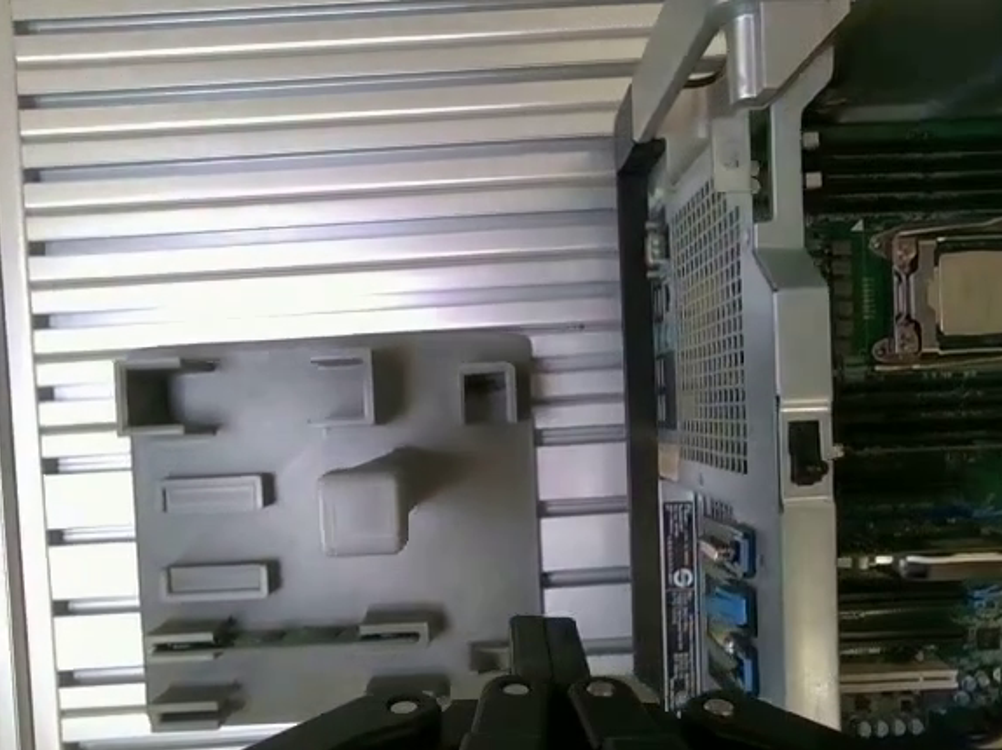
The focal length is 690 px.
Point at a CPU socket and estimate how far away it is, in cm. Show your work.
Location: (967, 279)
Opposite edges: (960, 226), (962, 362)
Span in pixels = sqrt((962 - 960)^2 + (362 - 226)^2) = 136 px
Real span ≈ 7.1 cm
Distance = focal length * real span / span in pixels = 690 * 7.1 / 136 = 36.0 cm
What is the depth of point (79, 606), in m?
0.381
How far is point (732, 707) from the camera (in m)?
0.102
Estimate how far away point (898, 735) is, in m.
0.355
